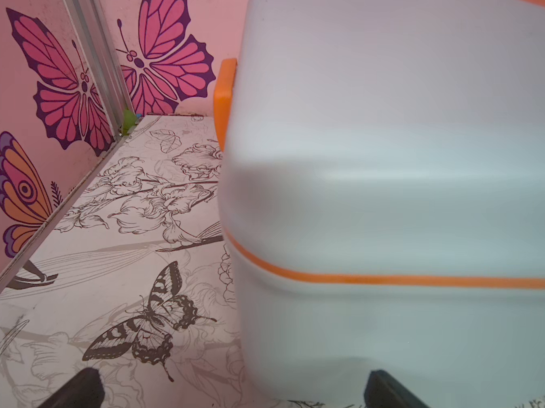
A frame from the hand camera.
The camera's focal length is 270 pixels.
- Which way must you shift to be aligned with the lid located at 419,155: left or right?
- Right.
